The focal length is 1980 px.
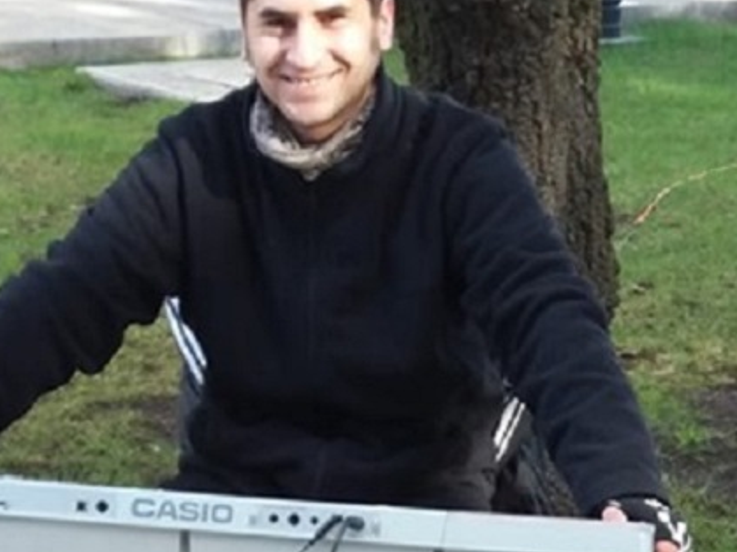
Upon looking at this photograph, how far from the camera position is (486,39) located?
4164 mm

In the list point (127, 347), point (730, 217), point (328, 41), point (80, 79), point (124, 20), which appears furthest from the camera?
point (124, 20)

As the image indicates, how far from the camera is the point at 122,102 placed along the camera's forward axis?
995 centimetres

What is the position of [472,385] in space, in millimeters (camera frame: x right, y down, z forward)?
(158, 168, 3016)

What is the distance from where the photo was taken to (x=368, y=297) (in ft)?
9.62

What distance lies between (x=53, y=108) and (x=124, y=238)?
689 cm

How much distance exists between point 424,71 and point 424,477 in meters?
1.50

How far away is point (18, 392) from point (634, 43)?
32.6 feet

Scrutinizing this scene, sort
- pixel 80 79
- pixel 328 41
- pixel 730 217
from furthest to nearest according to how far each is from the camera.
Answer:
pixel 80 79
pixel 730 217
pixel 328 41

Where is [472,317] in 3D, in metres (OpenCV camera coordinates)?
(0.15, 0.06, 2.92)

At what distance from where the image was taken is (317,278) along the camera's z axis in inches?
115

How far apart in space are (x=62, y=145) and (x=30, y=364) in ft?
19.4

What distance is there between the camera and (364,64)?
9.39 ft

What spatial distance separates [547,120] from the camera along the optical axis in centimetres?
426

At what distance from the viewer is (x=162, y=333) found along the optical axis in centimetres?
609

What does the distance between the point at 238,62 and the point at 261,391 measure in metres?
8.39

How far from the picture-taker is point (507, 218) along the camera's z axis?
287cm

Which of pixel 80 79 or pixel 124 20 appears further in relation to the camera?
pixel 124 20

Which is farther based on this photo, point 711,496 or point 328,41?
point 711,496

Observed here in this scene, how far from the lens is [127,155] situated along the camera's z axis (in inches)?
333

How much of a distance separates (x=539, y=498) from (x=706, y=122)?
255 inches

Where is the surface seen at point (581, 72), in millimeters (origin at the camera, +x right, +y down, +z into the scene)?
(463, -442, 4317)
